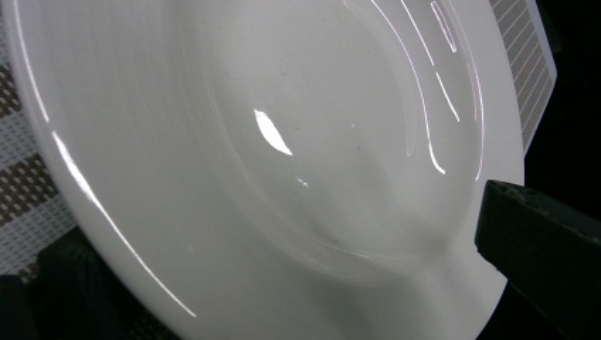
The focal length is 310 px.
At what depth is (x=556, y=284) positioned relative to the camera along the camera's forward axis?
6.6 cm

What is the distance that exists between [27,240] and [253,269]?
55mm

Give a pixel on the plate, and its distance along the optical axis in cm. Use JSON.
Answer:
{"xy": [284, 142], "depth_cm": 11.3}

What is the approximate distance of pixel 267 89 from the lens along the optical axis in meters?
0.11

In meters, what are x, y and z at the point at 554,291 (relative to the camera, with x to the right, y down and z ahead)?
(0.055, 0.026, 0.066)

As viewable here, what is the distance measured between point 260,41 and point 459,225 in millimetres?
112

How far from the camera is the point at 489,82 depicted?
165 mm

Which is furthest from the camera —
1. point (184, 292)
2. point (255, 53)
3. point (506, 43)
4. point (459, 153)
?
point (506, 43)

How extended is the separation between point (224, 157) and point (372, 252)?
63 mm

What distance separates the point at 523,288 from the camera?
0.07 metres

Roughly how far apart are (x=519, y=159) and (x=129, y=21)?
0.18 meters

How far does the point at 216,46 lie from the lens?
0.334 ft

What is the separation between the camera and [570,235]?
2.51 inches

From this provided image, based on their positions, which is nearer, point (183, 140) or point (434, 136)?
point (183, 140)

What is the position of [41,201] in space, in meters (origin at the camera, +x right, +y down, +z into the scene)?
(-0.065, 0.008, 0.077)

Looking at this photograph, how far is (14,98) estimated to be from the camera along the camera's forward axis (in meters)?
0.08

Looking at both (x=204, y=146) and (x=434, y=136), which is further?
(x=434, y=136)

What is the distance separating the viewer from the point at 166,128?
0.230ft
